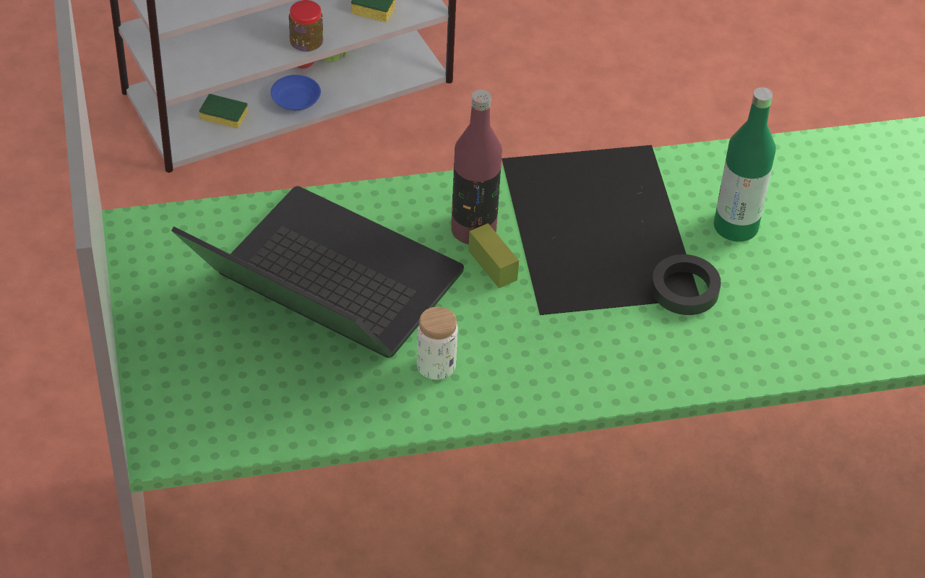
Is the camera more than 190 cm away from the laptop seen at column 337, row 269? Answer yes or no.
Answer:
yes
How much distance separates the camera from the bottle seen at column 746, row 173, in cm? Digits only.
Answer:
315
depth of the jar seen at column 436, row 343
[cm] Digits only.
Answer:
298
Distance from the jar seen at column 436, row 343 to the laptop seen at column 337, row 269, in cm? Digits only.
Answer:
28
Depth to the spot at pixel column 188, row 412, please. [cm] Digits only.
Answer:
300
